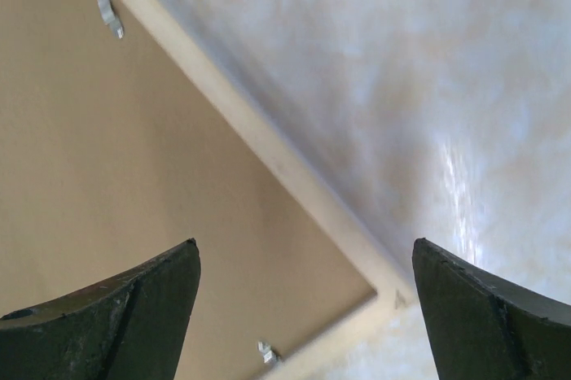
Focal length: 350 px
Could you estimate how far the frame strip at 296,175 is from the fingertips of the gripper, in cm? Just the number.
7
